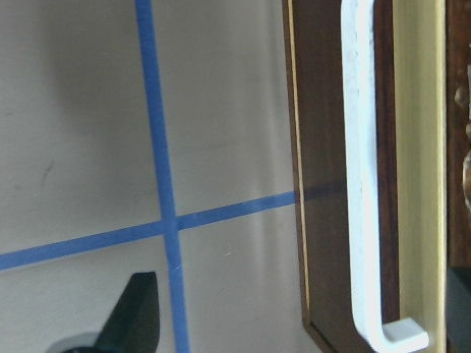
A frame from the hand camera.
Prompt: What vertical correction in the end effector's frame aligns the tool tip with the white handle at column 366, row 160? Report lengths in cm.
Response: Shift 3.4 centimetres up.

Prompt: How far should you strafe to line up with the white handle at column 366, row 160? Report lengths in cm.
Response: About 2.9 centimetres right.

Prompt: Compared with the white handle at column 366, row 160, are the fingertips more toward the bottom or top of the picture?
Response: The fingertips are closer to the bottom edge than the white handle at column 366, row 160.

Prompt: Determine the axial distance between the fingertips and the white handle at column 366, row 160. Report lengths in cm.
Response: 3.2 centimetres from the fingertips.

